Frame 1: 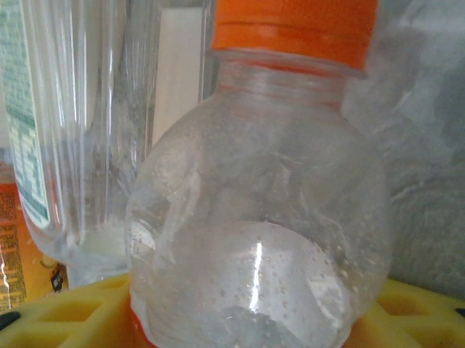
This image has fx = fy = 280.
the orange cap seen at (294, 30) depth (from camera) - 0.068m.
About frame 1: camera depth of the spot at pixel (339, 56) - 0.072m.
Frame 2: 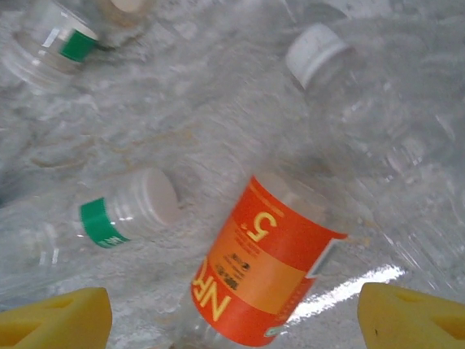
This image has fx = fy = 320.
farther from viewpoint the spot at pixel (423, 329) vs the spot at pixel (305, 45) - The spot at pixel (305, 45).
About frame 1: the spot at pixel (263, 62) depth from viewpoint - 0.076m.
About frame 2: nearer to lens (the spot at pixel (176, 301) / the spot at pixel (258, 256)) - The spot at pixel (258, 256).
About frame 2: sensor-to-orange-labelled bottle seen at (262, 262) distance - 0.147m.
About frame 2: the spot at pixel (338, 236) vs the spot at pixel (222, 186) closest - The spot at pixel (338, 236).
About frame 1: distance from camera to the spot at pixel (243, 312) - 0.061m.
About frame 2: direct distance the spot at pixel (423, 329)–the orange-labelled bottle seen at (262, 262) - 0.087m.
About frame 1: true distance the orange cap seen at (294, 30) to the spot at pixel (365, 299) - 0.067m.
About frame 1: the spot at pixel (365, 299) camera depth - 0.067m.
